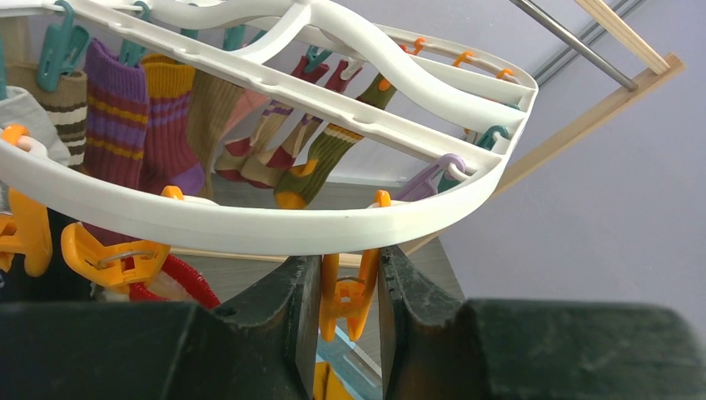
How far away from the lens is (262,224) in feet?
0.34

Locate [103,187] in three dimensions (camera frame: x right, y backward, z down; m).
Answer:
(-0.074, -0.105, -0.004)

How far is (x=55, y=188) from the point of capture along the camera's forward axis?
11.0 cm

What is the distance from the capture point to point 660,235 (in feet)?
2.06

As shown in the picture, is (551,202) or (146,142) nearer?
(146,142)

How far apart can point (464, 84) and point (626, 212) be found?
1.936 feet

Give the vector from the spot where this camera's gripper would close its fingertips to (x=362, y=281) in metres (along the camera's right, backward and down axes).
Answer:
(0.006, 0.017, 0.011)

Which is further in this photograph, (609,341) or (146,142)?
(146,142)

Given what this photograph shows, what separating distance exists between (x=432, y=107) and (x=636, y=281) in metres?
0.66

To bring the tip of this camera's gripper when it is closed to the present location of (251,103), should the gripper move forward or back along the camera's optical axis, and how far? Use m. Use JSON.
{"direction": "forward", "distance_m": 0.312}

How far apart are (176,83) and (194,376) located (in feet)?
1.46

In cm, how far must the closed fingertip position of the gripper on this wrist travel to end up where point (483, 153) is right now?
7.2

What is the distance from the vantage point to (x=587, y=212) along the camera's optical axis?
0.72 meters

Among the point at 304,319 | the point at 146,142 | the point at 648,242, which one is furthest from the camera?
the point at 648,242

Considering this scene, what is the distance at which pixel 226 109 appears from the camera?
45.7 centimetres

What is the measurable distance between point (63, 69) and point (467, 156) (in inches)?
12.84

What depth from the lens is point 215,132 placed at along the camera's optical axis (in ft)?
1.56

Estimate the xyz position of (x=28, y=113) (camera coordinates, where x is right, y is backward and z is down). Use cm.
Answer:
(-25.1, -27.5, -6.9)

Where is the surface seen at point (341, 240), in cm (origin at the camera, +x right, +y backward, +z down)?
(-0.3, -11.1, 1.2)

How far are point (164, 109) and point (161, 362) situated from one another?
45.5 cm

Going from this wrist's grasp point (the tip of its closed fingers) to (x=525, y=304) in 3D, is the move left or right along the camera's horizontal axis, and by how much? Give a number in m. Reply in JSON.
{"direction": "right", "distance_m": 0.019}

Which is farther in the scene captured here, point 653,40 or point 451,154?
point 653,40

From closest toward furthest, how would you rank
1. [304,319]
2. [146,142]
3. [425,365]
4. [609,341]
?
[609,341] → [425,365] → [304,319] → [146,142]

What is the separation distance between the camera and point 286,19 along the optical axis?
0.792 ft

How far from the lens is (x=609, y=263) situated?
2.247 ft

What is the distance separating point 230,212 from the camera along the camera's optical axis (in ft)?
0.33

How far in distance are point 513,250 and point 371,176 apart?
1.294ft
